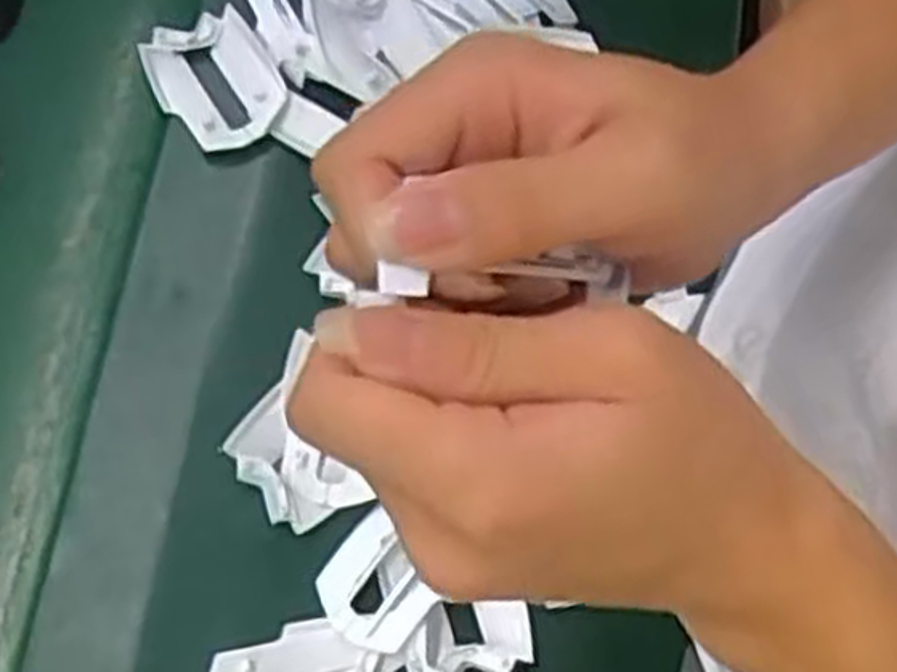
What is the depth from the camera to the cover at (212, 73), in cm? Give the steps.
Opposite edges: (158, 26), (236, 151)
True span across the view ≈ 8.0 cm
Apparent span = √((236 − 158)² + (151 − 26)²) = 147 px
Focal length ≈ 1180 px
Distance = focal length × true span / apparent span = 1180 × 8.0 / 147 = 64.2 cm
